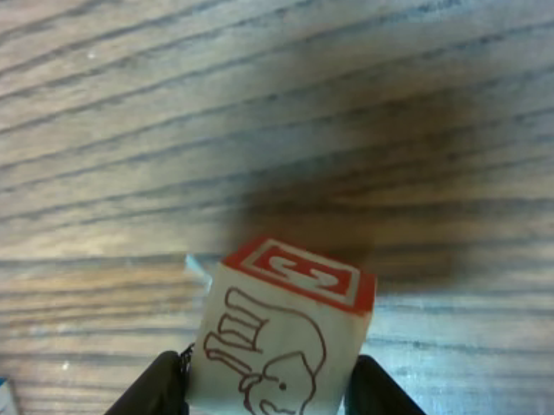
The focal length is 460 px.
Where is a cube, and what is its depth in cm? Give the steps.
Pixel: (291, 298)
Endpoints: (204, 318), (351, 368)
Apparent span = sqrt((351 - 204)^2 + (368 - 318)^2) = 155 px
Physical span ≈ 2.8 cm
Depth = focal length * physical span / apparent span = 460 * 2.8 / 155 = 8.3 cm
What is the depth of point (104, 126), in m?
0.115
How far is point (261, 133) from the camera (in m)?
0.107
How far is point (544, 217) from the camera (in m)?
0.099
